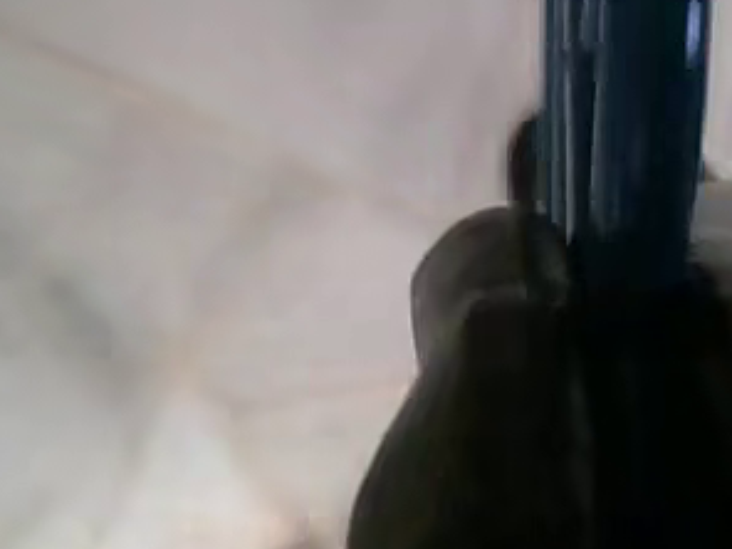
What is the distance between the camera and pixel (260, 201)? 0.626 m.
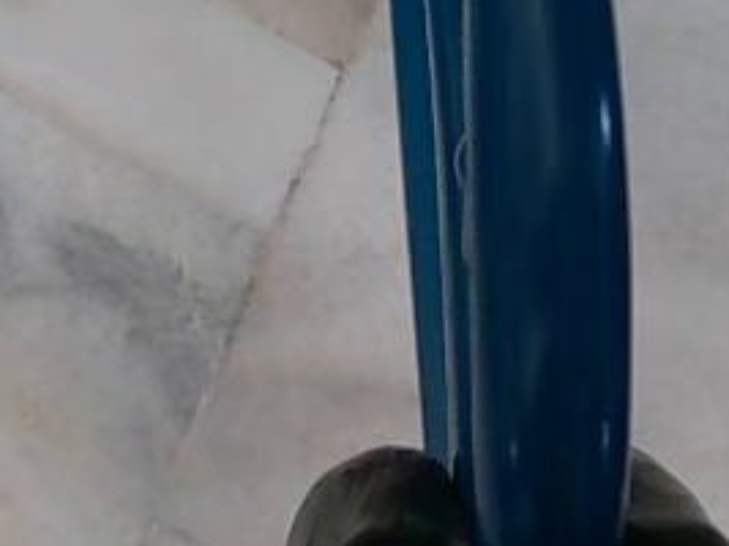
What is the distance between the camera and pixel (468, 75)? 0.070 m.
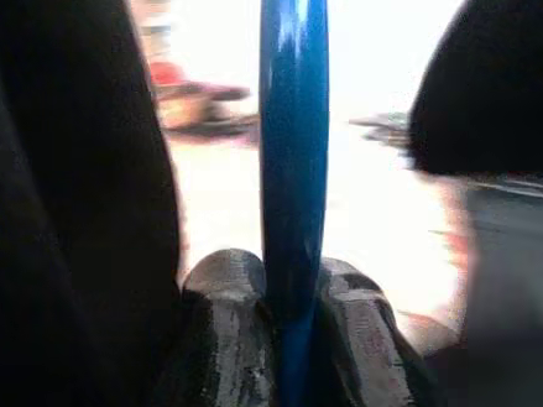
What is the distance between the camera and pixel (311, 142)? 0.071 m.
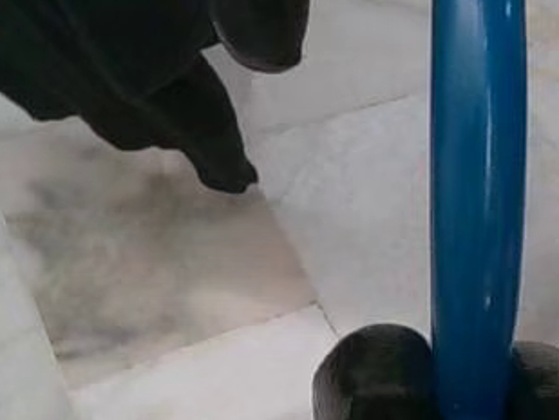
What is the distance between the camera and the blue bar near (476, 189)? 0.074 m.
